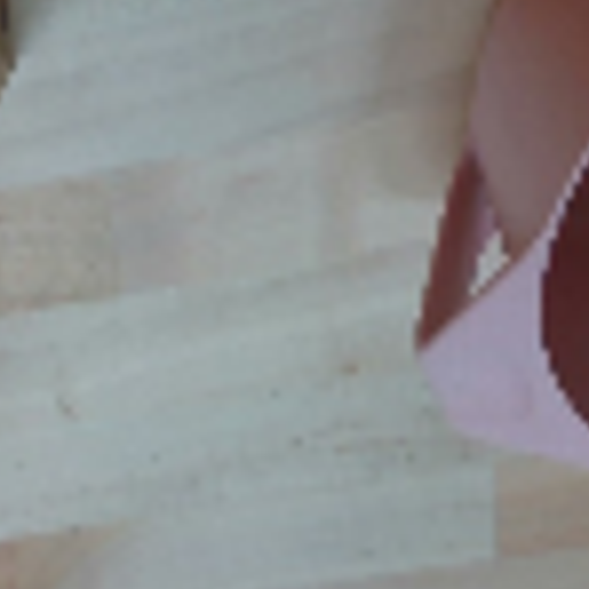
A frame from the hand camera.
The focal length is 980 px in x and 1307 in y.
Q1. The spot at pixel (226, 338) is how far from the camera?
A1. 13.7 in

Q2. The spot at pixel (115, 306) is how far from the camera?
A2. 13.5 in

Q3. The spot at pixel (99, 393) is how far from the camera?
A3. 13.8 in

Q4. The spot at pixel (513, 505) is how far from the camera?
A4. 14.7 in

